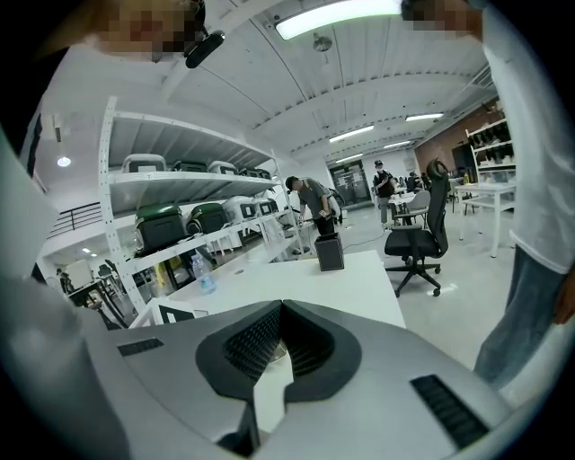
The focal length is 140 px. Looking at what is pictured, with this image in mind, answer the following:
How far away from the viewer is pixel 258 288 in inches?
20.36

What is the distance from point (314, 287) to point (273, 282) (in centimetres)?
18.1

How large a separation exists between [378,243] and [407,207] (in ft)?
2.576

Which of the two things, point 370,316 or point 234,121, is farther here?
point 234,121

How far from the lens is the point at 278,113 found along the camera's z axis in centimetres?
200.9

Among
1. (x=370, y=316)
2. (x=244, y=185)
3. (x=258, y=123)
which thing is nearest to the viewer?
(x=370, y=316)

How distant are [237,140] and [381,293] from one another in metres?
1.550

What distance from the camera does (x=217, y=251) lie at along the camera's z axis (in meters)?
3.905

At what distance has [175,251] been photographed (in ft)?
1.889

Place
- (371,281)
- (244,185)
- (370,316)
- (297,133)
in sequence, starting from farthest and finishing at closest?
(297,133)
(244,185)
(371,281)
(370,316)

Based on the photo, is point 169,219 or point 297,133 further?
point 297,133

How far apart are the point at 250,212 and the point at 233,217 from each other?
0.201m

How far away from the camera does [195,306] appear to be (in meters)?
0.484

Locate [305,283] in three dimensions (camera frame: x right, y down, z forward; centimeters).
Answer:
(7.2, 17.8, 45.9)

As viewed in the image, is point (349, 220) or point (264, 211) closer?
point (264, 211)

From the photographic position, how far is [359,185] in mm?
4222

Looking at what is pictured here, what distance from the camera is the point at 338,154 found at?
4.185 meters

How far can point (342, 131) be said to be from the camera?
10.433 feet

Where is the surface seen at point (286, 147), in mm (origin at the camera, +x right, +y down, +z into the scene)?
(43, -2466, 3542)

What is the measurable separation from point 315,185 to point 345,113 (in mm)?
2124

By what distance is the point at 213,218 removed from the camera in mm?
958

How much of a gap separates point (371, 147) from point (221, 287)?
19.145 feet

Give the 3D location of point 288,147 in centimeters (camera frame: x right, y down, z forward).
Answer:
(12.2, -249.5, 358.3)
